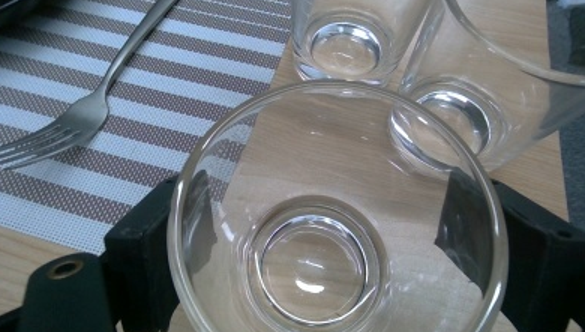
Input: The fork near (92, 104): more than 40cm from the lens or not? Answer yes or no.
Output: no
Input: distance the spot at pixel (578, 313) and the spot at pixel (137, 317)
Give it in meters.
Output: 0.092m
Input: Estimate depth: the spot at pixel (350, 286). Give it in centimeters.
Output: 13.4cm
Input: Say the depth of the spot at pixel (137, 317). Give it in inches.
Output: 2.7in
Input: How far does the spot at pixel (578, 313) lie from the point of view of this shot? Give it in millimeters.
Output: 66mm
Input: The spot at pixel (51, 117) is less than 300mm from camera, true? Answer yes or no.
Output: yes
